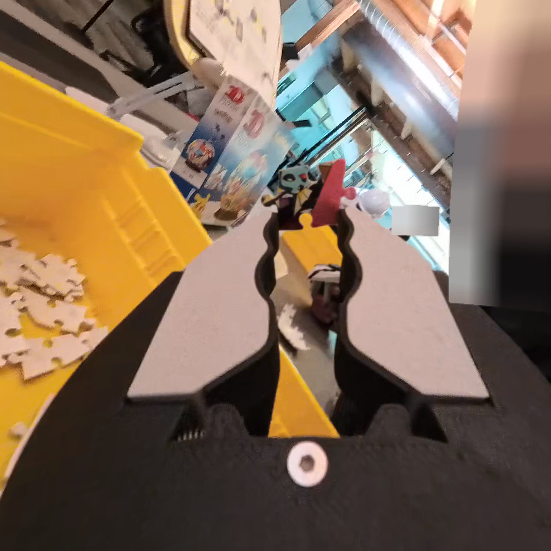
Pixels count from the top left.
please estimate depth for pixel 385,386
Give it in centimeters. Estimated at 6.6 cm.
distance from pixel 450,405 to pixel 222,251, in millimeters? ~72 mm
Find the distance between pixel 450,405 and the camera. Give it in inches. I'd say 2.4 in.
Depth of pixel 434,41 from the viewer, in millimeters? 3628 mm or so.
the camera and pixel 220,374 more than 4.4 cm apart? yes
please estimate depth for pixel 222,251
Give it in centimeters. 10.3 cm.
